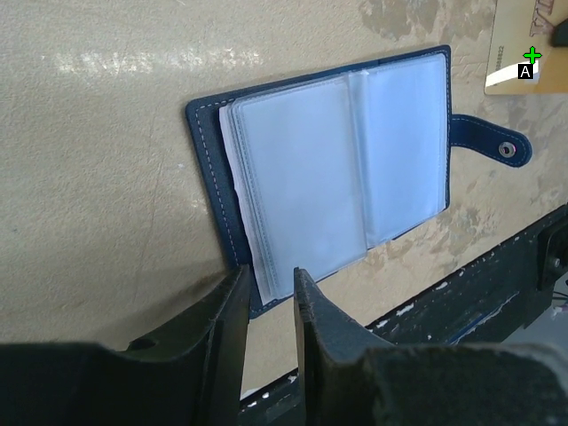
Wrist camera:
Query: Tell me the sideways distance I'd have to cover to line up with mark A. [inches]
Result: right: 6.7
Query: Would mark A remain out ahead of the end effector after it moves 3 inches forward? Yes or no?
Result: yes
